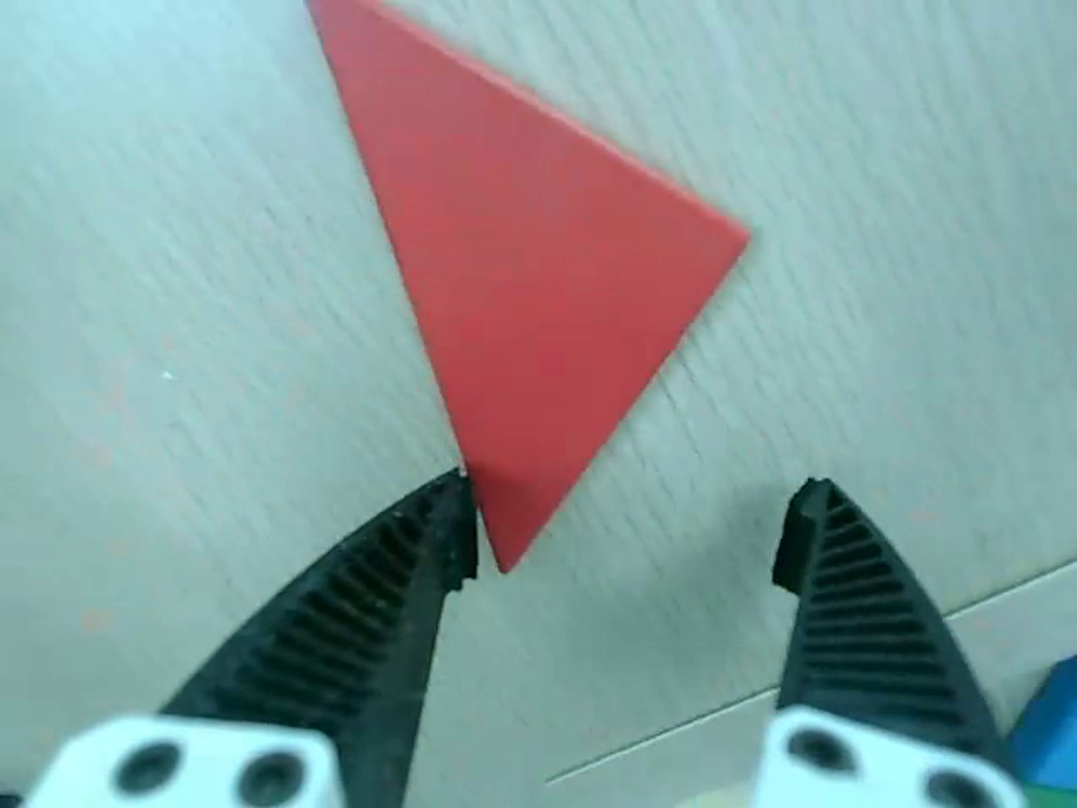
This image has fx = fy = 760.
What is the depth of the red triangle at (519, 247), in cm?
11.2
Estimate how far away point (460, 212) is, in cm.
11.1
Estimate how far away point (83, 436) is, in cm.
13.2
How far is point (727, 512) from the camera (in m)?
0.136
